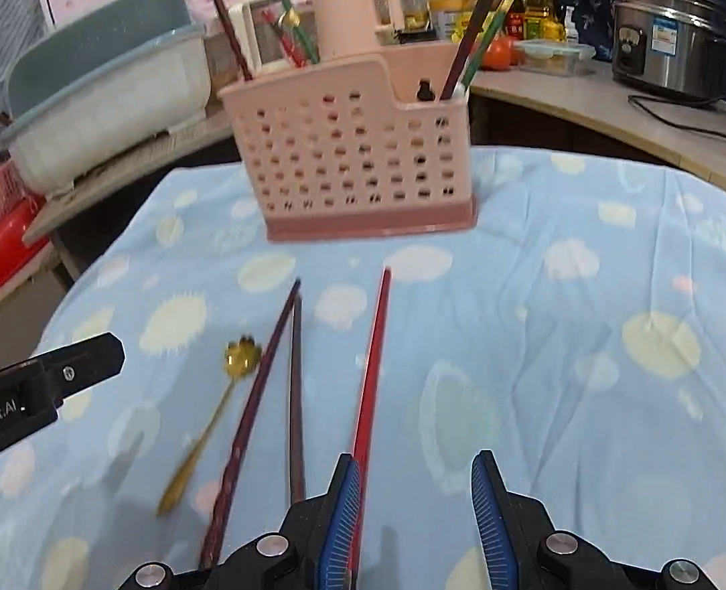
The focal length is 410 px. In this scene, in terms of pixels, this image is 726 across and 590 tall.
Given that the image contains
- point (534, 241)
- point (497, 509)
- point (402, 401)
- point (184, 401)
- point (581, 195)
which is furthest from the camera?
point (581, 195)

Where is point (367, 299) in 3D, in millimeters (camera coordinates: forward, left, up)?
(274, -3, -3)

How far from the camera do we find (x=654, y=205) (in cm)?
29.6

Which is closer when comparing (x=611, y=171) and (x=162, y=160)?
(x=611, y=171)

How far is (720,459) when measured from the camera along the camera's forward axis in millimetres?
131

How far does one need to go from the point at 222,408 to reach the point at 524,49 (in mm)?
856

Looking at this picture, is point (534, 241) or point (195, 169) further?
point (195, 169)

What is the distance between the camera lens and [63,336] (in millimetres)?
336

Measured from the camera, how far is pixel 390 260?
0.996ft

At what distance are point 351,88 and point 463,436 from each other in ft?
0.763

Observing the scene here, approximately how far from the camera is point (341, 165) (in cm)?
31.1

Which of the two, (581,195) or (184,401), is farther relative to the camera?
(581,195)

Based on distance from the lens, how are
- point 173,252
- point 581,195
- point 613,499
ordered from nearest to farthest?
point 613,499 → point 581,195 → point 173,252

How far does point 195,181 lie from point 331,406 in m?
0.431

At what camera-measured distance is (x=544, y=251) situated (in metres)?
0.280

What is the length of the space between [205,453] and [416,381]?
4.86 inches

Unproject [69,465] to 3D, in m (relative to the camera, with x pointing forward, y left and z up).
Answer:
(0.215, 0.206, -0.103)

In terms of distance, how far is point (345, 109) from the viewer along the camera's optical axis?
10.86 inches

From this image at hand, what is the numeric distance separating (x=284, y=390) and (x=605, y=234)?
25.8cm

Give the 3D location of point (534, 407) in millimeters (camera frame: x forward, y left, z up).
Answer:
(185, -84, -54)

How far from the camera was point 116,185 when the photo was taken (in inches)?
21.20

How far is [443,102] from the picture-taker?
0.862ft

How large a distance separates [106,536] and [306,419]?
5.49 inches
